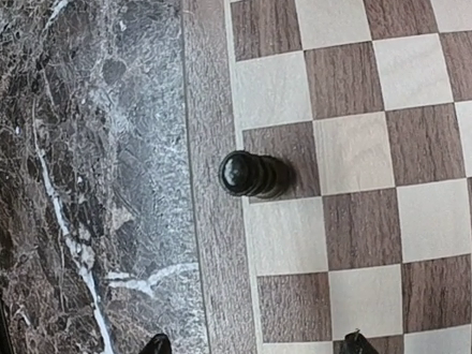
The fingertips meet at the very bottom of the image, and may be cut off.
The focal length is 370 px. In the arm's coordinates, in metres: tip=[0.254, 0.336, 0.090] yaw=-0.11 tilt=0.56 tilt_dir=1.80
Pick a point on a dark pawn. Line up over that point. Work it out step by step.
Dark pawn: at (250, 175)
Where the gripper would land: (284, 301)
Gap right in the image ≈ -0.003 m
Gap up in the image ≈ 0.050 m
Image right, in the arm's axes = (cos(yaw), sin(yaw)) = (cos(-0.11), sin(-0.11)) = (0.994, -0.110)
Image up, in the arm's axes = (-sin(yaw), cos(yaw)) = (0.110, 0.994)
Move = gap right * image right + gap up * image up = -0.003 * (0.994, -0.110) + 0.050 * (0.110, 0.994) = (0.003, 0.050) m
Target = tip + move = (0.254, 0.336) + (0.003, 0.050) = (0.257, 0.386) m
Length of the move = sqrt(0.003^2 + 0.050^2) = 0.050 m
Already lined up (within 0.02 m)? 0.050 >= 0.02, so no
